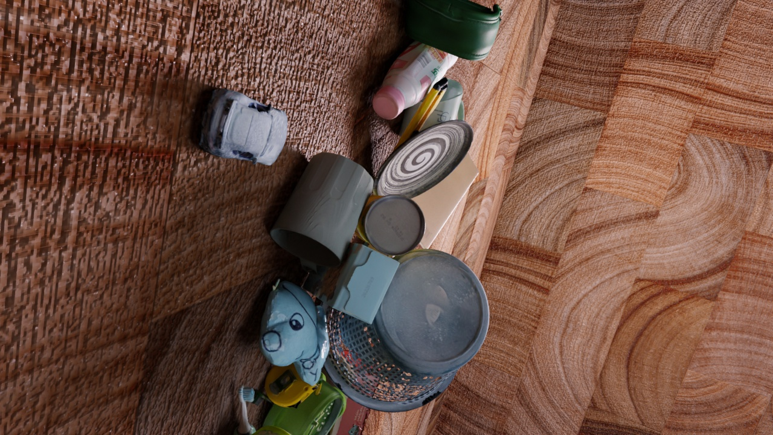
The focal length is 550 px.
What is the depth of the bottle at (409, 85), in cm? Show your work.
Edges: (438, 49), (376, 113)
Actual size across the line of sight ≈ 12.7 cm
Size in pixels = √((438 - 376)² + (113 - 49)²) = 89 px
Distance = focal length × actual size / size in pixels = 550 × 12.7 / 89 = 78.5 cm
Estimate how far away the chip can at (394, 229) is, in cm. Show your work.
Edges: (357, 226), (425, 226)
Actual size across the line of sight ≈ 8.8 cm
Size in pixels = 425 - 357 = 68 px
Distance = focal length × actual size / size in pixels = 550 × 8.8 / 68 = 71.2 cm
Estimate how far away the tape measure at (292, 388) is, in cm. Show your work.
Edges: (264, 386), (320, 386)
Actual size across the line of sight ≈ 7.1 cm
Size in pixels = 320 - 264 = 56 px
Distance = focal length × actual size / size in pixels = 550 × 7.1 / 56 = 69.7 cm
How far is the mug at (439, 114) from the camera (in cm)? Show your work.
Edges: (399, 134), (460, 83)
Actual size across the line of sight ≈ 12.9 cm
Size in pixels = √((460 - 399)² + (134 - 83)²) = 80 px
Distance = focal length × actual size / size in pixels = 550 × 12.9 / 80 = 88.7 cm
